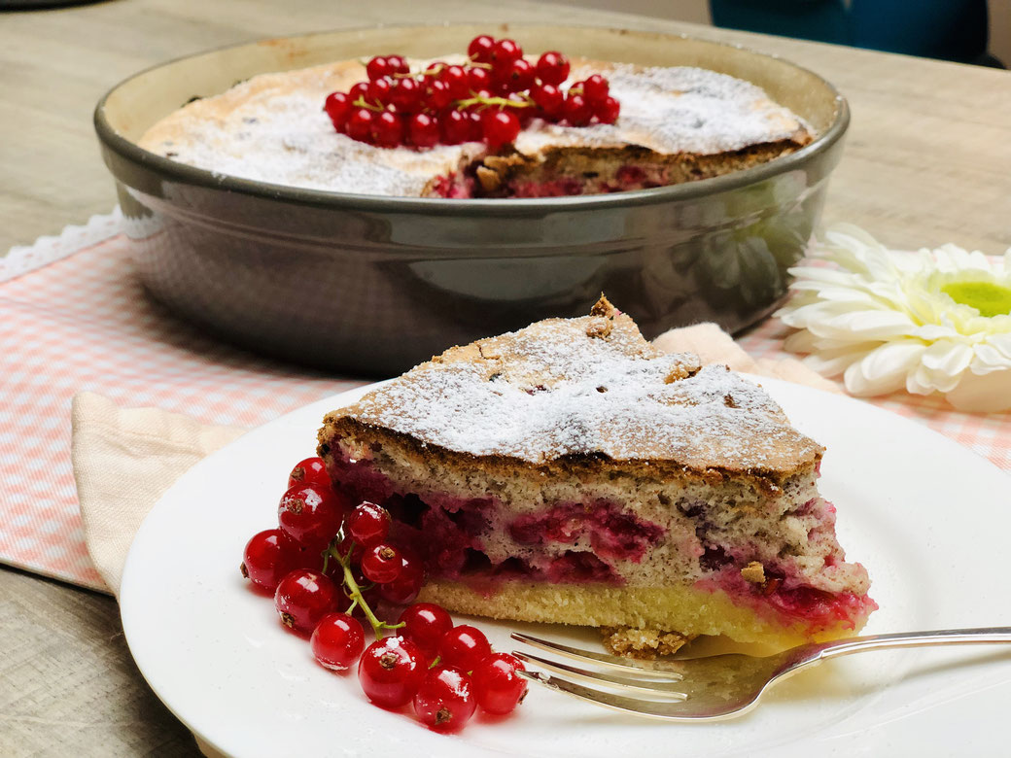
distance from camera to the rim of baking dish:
54.2 centimeters
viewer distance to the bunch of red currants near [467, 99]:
69.0 centimeters
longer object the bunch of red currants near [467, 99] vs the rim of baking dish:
The rim of baking dish
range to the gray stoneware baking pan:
55.1 centimeters
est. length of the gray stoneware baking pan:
23.3 centimeters
